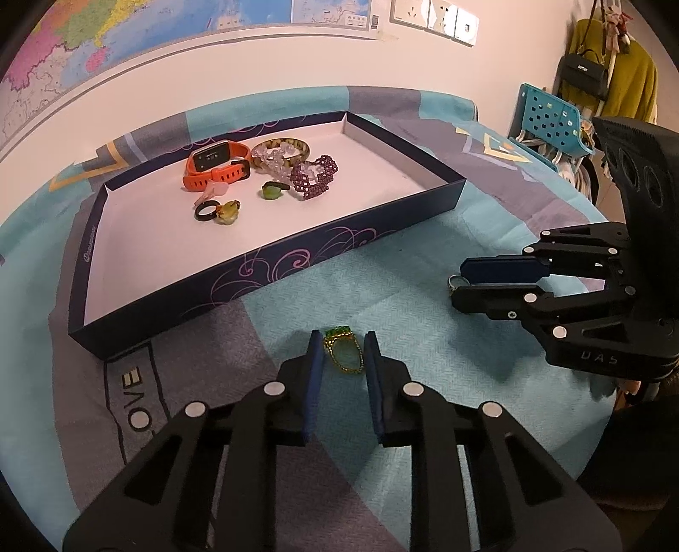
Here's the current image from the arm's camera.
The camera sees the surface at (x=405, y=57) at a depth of 35 cm.
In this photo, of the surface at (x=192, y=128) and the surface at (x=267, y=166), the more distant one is the surface at (x=192, y=128).
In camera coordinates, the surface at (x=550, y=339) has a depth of 9 cm.
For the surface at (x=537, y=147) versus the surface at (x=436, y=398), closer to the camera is the surface at (x=436, y=398).
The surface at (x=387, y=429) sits 6 cm from the camera.
